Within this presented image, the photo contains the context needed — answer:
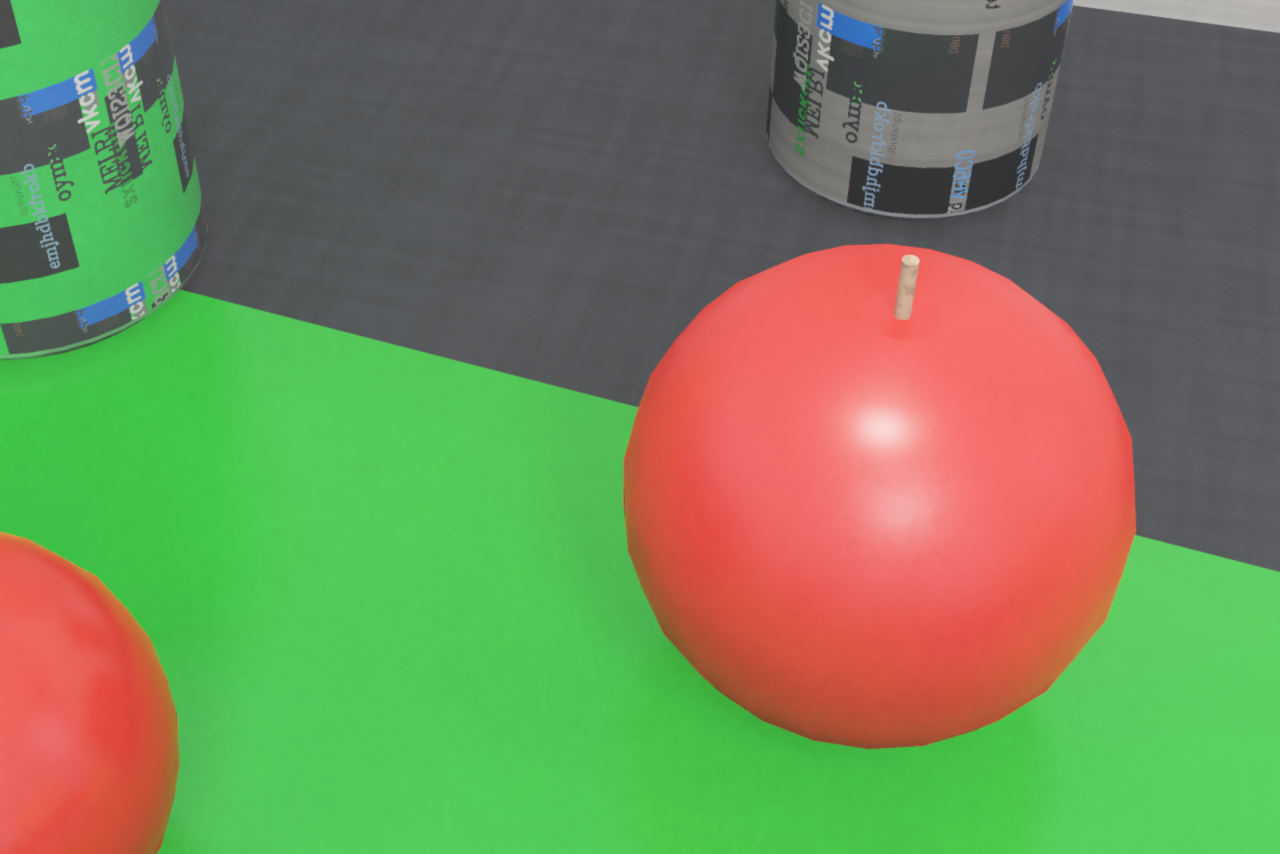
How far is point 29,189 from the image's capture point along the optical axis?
1.087ft

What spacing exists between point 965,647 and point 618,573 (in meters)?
0.088

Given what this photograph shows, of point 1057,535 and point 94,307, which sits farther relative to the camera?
point 94,307

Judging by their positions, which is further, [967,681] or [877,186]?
[877,186]

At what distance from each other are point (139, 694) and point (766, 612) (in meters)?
0.089

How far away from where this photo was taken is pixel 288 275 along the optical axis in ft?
1.262

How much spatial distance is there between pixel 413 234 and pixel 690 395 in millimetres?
151

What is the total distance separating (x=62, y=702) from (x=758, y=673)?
99mm

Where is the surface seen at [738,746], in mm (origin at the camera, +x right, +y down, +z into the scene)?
(17, 54, 294)

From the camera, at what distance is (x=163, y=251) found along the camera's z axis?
0.363 m

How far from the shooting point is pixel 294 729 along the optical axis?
29.5 centimetres

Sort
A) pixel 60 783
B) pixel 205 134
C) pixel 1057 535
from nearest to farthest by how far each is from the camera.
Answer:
pixel 60 783 → pixel 1057 535 → pixel 205 134

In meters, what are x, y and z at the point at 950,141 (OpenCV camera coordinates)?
(0.068, -0.063, 0.383)

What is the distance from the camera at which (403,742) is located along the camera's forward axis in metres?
0.293

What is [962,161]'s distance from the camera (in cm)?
38.7

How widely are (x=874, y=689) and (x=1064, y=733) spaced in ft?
0.192

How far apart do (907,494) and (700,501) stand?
31 mm

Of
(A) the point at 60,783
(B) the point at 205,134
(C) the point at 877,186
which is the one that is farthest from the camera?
(B) the point at 205,134

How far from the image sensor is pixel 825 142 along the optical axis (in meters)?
0.393

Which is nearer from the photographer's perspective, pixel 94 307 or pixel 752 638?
pixel 752 638

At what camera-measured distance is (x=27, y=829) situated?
22.5 centimetres

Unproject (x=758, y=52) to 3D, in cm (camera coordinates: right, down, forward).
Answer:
(3.1, -9.8, 45.5)

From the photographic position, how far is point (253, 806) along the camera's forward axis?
0.284m
